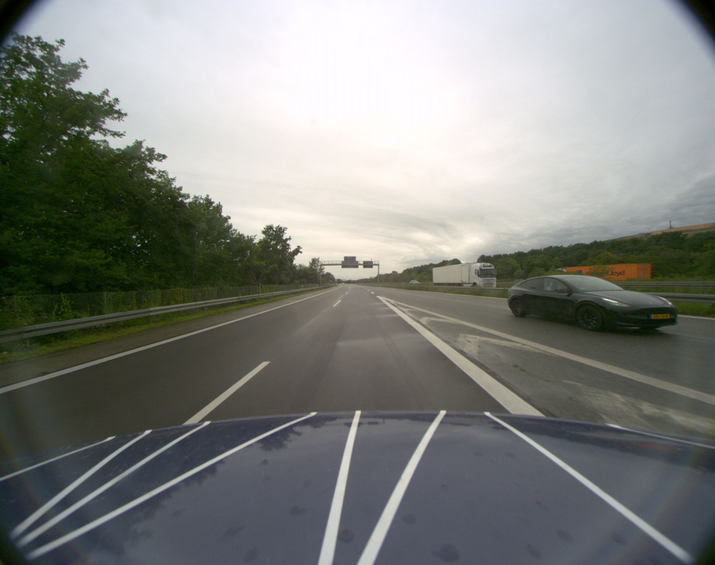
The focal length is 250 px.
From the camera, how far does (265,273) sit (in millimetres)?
38449

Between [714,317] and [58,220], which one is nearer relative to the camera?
[714,317]

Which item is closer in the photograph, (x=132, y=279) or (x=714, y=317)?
(x=714, y=317)

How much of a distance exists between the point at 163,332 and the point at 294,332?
18.5 feet

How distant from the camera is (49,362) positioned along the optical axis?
632 cm

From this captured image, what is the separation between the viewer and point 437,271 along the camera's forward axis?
48348mm

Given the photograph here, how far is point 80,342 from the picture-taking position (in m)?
7.96

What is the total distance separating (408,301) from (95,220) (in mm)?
17723

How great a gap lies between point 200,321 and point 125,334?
131 inches

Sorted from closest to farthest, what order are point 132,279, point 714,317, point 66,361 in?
point 66,361 → point 714,317 → point 132,279

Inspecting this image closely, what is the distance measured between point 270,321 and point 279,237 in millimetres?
34873

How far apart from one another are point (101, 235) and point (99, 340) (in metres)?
6.32

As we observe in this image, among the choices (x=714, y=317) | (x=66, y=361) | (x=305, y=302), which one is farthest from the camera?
(x=305, y=302)

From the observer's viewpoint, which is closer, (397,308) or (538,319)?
(538,319)

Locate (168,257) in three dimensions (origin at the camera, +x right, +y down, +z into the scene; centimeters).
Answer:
(-1393, -204, 1839)

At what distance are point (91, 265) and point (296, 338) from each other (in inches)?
397

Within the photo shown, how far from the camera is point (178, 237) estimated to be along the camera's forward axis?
55.0 ft

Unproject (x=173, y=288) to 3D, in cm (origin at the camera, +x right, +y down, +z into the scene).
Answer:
(-1242, 20, 1680)

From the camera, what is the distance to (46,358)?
647 centimetres

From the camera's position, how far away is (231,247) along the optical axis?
25.4 metres

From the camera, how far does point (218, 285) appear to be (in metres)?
21.8

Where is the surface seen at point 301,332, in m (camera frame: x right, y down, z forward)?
(-2.03, 1.67, 8.88)

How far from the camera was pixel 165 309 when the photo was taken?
37.4ft
